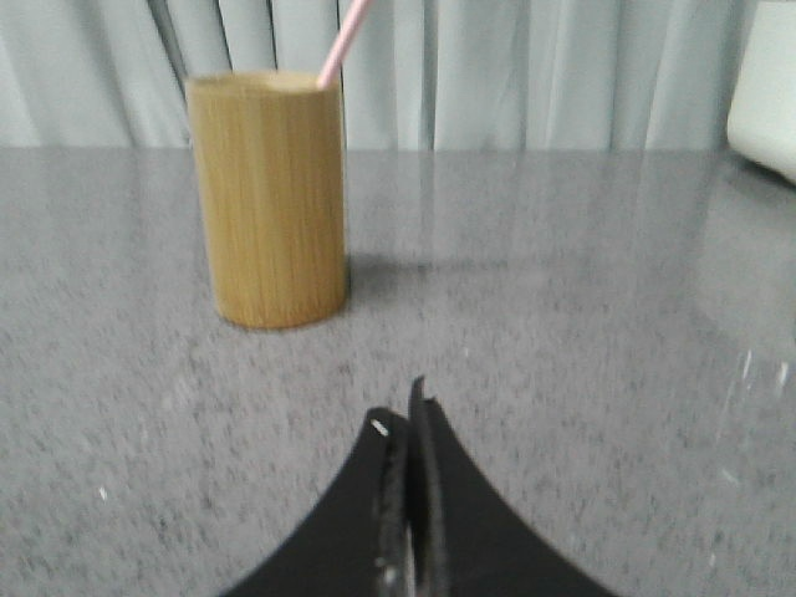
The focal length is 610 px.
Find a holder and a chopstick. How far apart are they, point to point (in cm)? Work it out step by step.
Holder: pixel (268, 199), depth ≈ 31.9 cm
Chopstick: pixel (343, 42), depth ≈ 32.5 cm
Offset in the image plane ≈ 9.2 cm
Depth offset = 32.5 - 31.9 = 0.6 cm
Total distance = √(offset in the image plane² + depth offset²) = √(9.2² + 0.6²) = 9.2 cm
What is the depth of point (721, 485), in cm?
24.0
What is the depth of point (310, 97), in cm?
30.8
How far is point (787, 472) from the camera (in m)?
0.246
